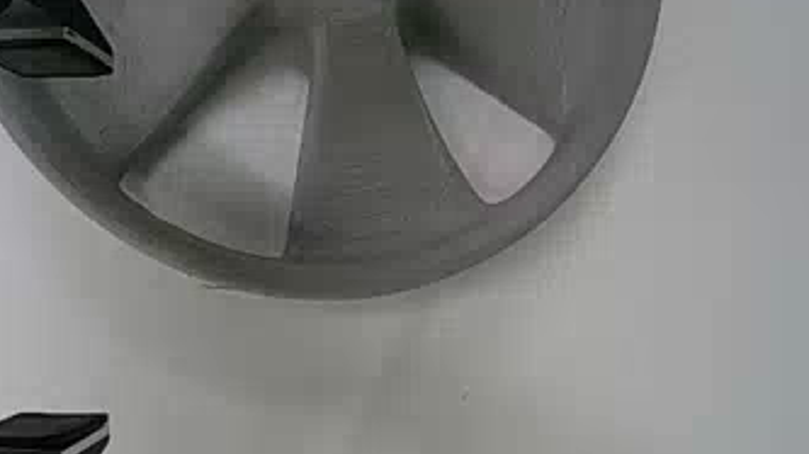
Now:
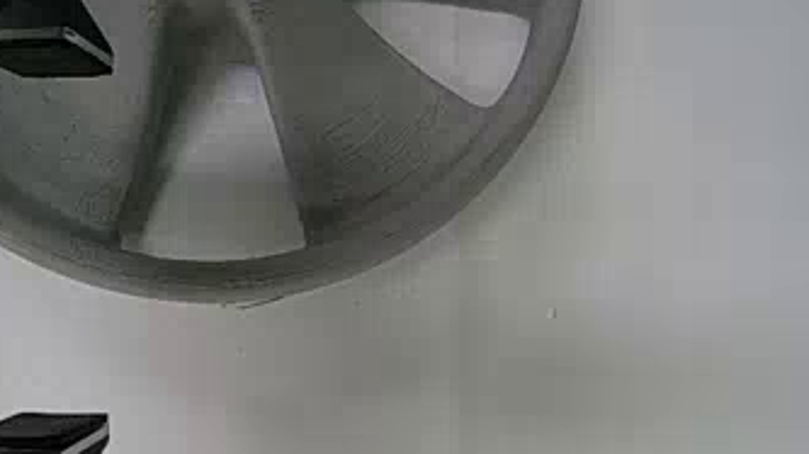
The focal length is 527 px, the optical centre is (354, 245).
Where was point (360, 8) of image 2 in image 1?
[418, 66]
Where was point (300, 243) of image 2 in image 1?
[278, 252]
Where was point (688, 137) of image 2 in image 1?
[642, 297]
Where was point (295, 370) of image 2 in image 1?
[226, 355]
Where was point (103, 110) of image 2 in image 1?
[157, 60]
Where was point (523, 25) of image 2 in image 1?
[549, 144]
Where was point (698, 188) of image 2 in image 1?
[631, 343]
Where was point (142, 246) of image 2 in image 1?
[141, 190]
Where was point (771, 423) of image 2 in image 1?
out of view
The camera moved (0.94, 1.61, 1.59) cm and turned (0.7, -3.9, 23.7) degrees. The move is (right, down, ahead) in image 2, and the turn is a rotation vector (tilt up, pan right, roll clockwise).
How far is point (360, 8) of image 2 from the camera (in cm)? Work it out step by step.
Same point in image 1: (418, 66)
Lens distortion: small
With the camera's turn undone = (418, 66) rotated by (-0.7, 3.9, -23.7) degrees = (377, 54)
Shift in y = 54 - 8 = 46 px
Pixels from centre = 54 - 245 = -191 px
Depth = (focal length * move down - pixels from centre * move ahead) / shift = (527 * 1.61 - (-191) * 1.59) / 46 = (848.47 - (-303.69)) / 46 = 1152.16 / 46 = 25.0 cm
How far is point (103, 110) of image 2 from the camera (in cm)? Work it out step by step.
Same point in image 1: (157, 60)
Lens distortion: small
With the camera's turn undone = (157, 60) rotated by (-0.7, 3.9, -23.7) degrees = (142, 156)
Shift in y = 156 - 110 = 46 px
Pixels from centre = 156 - 245 = -89 px
Depth = (focal length * move down - pixels from centre * move ahead) / shift = (527 * 1.61 - (-89) * 1.59) / 46 = (848.47 - (-141.51)) / 46 = 989.98 / 46 = 21.5 cm
